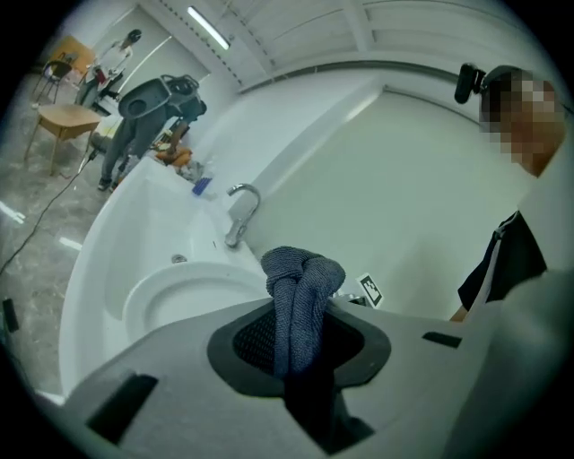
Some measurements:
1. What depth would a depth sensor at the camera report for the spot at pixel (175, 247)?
18.0 inches
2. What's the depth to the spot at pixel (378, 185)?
23.6 inches
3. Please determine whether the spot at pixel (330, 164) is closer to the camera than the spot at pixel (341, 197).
no
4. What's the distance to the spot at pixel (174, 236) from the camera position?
19.3 inches
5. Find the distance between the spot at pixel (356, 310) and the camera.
3.0 inches
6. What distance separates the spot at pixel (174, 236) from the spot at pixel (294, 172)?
30.5 inches
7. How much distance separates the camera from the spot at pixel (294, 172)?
34.1 inches
